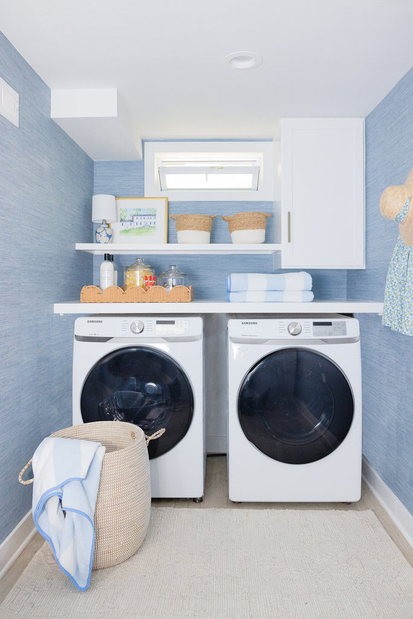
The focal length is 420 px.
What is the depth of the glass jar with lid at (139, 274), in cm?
242.6
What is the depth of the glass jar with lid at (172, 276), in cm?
246.5
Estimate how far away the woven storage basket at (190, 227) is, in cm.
251.0
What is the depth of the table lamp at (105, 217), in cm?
260.4
